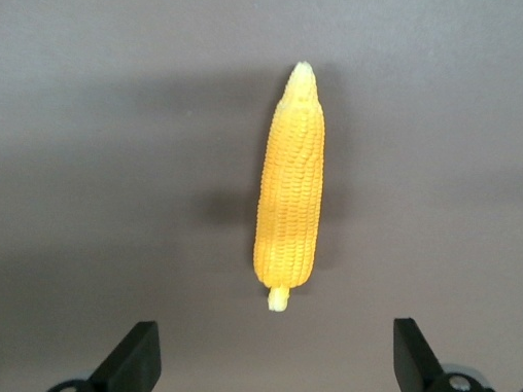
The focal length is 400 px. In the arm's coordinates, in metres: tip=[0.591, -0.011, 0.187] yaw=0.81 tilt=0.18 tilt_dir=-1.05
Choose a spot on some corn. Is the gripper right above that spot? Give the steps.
Corn: pixel (291, 182)
Spot straight below the gripper: (297, 204)
Error right in the image ~ -0.005 m
Error up in the image ~ 0.017 m
Image right, in the arm's axes = (cos(yaw), sin(yaw)) = (cos(0.81), sin(0.81)) = (0.689, 0.724)
Image up, in the arm's axes = (-sin(yaw), cos(yaw)) = (-0.724, 0.689)
Move = error right * image right + error up * image up = -0.005 * (0.689, 0.724) + 0.017 * (-0.724, 0.689) = (-0.016, 0.008) m
Goal = tip + move = (0.591, -0.011) + (-0.016, 0.008) = (0.575, -0.003) m
Length of the move = sqrt((-0.016)**2 + 0.008**2) = 0.018 m
Lined up (within 0.02 m)? 0.018 < 0.02, so yes
